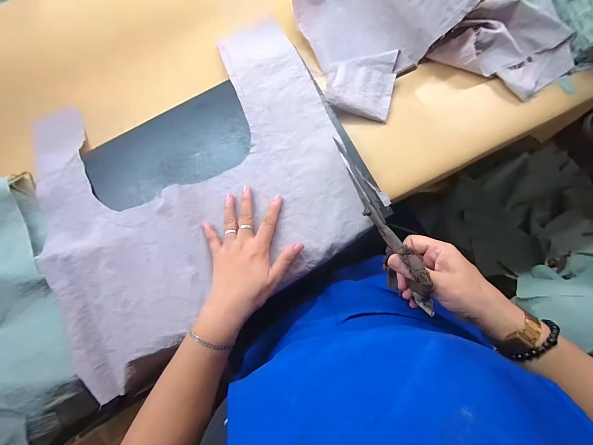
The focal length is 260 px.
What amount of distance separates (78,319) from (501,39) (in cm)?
70.3

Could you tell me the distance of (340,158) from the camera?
1.140 ft

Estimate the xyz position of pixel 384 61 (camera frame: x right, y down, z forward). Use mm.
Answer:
(131, -240, 382)

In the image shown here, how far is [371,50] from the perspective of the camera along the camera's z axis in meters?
0.40

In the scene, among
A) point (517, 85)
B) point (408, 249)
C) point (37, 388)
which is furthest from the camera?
point (517, 85)

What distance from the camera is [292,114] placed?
0.37 meters

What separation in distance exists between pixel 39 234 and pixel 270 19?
0.48 m

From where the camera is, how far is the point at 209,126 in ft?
1.27

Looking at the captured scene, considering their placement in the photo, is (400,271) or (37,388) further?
(37,388)

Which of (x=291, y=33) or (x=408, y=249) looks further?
(x=291, y=33)

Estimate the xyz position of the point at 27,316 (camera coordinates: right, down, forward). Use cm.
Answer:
(-36.9, 12.8, 35.1)

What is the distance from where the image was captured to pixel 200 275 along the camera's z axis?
34.2cm

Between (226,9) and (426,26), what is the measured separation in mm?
332

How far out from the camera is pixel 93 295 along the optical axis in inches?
13.91

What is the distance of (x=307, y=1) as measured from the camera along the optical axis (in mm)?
419

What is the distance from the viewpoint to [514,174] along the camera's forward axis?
669 millimetres

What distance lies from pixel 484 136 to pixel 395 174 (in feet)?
0.47

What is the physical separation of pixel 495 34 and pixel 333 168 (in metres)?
0.30

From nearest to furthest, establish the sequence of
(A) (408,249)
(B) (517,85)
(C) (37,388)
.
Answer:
1. (A) (408,249)
2. (C) (37,388)
3. (B) (517,85)

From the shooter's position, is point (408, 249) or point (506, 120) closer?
point (408, 249)

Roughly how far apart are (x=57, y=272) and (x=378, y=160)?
0.48 m

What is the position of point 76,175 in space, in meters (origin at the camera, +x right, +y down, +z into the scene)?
(-0.328, -0.070, 0.383)

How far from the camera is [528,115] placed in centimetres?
37.6
